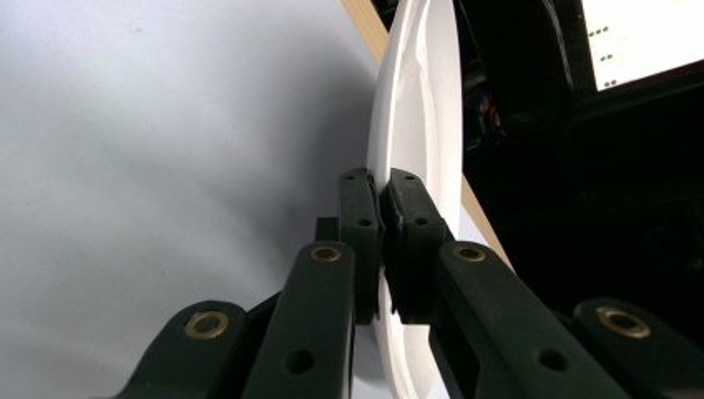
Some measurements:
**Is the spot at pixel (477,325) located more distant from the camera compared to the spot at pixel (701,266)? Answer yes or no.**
No.

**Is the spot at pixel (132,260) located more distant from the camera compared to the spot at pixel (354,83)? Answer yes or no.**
No.

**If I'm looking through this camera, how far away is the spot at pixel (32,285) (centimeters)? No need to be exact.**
Maybe 7 cm.

